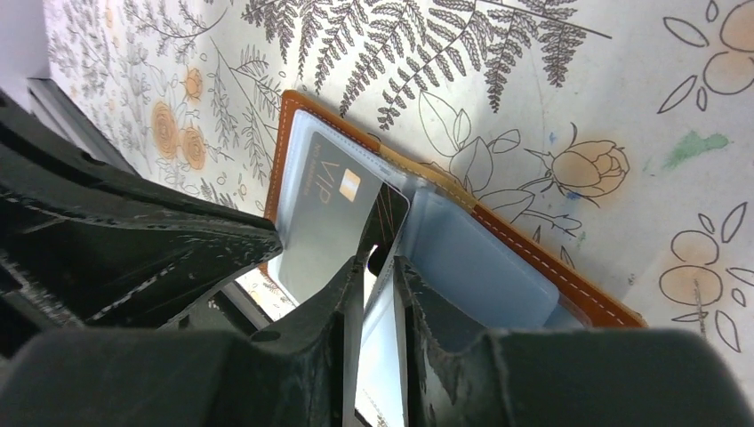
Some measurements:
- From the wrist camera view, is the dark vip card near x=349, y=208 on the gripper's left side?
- Yep.
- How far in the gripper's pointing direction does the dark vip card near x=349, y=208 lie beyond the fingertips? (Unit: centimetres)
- Around 1.9 cm to go.
